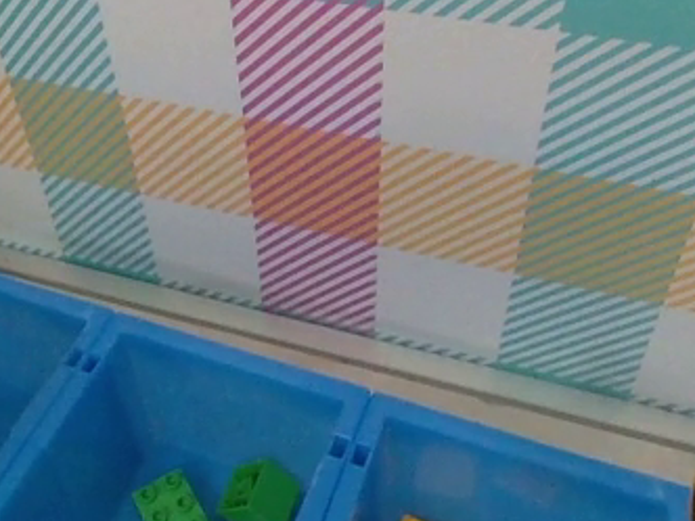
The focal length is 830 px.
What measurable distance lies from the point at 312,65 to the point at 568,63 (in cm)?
13.7

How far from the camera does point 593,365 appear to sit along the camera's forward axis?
57.2 cm

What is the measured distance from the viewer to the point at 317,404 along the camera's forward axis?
44.0 cm

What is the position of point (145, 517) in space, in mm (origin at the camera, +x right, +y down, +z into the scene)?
(-117, 148, 482)

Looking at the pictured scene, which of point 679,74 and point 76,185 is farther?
point 76,185

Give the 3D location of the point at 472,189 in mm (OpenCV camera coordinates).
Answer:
(72, -43, 491)

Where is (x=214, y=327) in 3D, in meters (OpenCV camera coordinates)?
(-0.102, 0.050, 0.628)

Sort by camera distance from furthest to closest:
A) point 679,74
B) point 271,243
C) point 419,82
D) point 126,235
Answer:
point 126,235, point 271,243, point 419,82, point 679,74

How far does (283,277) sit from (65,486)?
21.8 centimetres

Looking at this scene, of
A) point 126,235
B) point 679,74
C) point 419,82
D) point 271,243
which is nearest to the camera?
point 679,74

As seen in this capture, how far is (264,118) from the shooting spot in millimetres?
497

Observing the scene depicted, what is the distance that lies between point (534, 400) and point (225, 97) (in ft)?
0.967

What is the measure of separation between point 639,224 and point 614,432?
16.2 cm

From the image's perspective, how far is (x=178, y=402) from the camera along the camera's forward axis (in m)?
0.488

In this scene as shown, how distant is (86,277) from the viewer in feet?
2.167

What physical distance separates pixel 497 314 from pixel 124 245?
0.284 metres

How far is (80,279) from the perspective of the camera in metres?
0.659

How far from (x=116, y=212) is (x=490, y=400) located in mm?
301

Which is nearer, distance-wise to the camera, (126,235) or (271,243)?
(271,243)

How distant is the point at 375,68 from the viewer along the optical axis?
0.447 metres

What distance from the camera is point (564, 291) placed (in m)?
0.531

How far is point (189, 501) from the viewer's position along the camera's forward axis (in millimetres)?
486

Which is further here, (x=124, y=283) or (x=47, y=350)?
(x=124, y=283)
